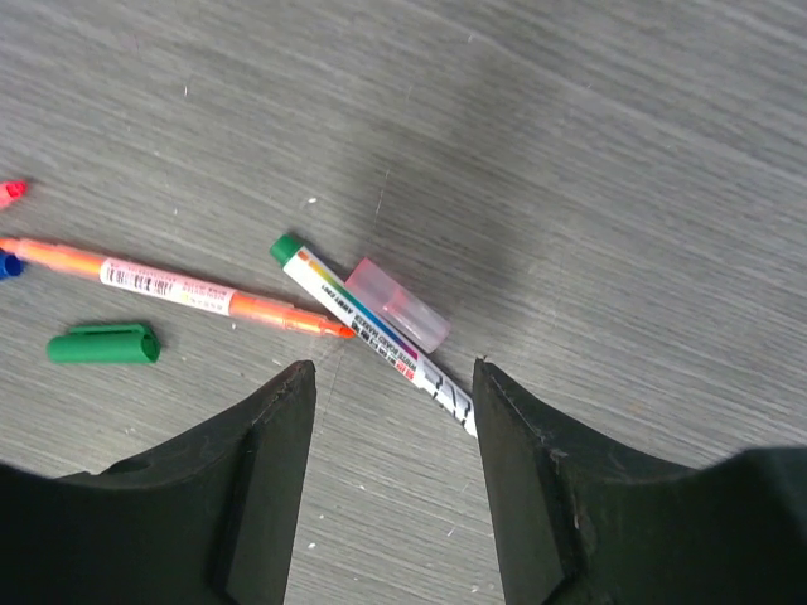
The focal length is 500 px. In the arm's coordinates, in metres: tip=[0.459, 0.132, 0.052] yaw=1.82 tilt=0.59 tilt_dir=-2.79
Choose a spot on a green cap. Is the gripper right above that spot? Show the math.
Green cap: pixel (121, 343)
Spot straight below the gripper: (395, 338)
Gap right in the picture ≈ -0.104 m
Gap up in the picture ≈ -0.007 m
Picture right, in the arm's axes = (cos(yaw), sin(yaw)) = (cos(1.82), sin(1.82)) = (-0.247, 0.969)
Picture up, in the arm's axes = (-sin(yaw), cos(yaw)) = (-0.969, -0.247)
Move = gap right × picture right + gap up × picture up = -0.104 × (-0.247, 0.969) + (-0.007) × (-0.969, -0.247) = (0.032, -0.099) m
New position = tip + move = (0.459, 0.132) + (0.032, -0.099) = (0.491, 0.033) m
Distance to move = √(0.032² + (-0.099)²) = 0.104 m
Lined up (within 0.02 m)? 0.104 ≥ 0.02, so no
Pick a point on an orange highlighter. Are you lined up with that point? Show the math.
Orange highlighter: pixel (178, 289)
Spot straight below the gripper: (395, 338)
Gap right in the picture ≈ -0.078 m
Gap up in the picture ≈ 0.016 m
Picture right, in the arm's axes = (cos(yaw), sin(yaw)) = (cos(1.82), sin(1.82)) = (-0.247, 0.969)
Picture up, in the arm's axes = (-sin(yaw), cos(yaw)) = (-0.969, -0.247)
Move = gap right × picture right + gap up × picture up = -0.078 × (-0.247, 0.969) + 0.016 × (-0.969, -0.247) = (0.004, -0.080) m
New position = tip + move = (0.459, 0.132) + (0.004, -0.080) = (0.463, 0.052) m
Distance to move = √(0.004² + (-0.080)²) = 0.080 m
Lined up (within 0.02 m)? 0.080 ≥ 0.02, so no
